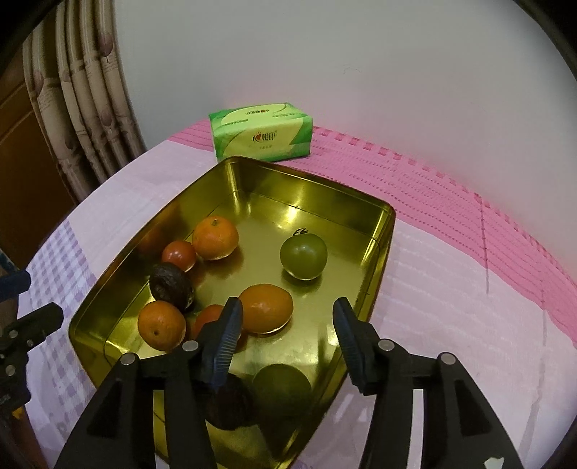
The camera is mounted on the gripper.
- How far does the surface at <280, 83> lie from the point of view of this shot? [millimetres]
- 336 millimetres
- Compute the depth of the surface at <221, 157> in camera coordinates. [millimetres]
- 257 millimetres
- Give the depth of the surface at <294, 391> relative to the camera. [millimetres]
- 126 millimetres
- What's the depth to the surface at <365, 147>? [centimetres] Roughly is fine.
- 32 centimetres
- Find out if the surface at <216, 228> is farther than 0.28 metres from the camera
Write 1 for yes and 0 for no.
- 0
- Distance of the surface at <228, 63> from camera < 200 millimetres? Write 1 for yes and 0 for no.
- 0
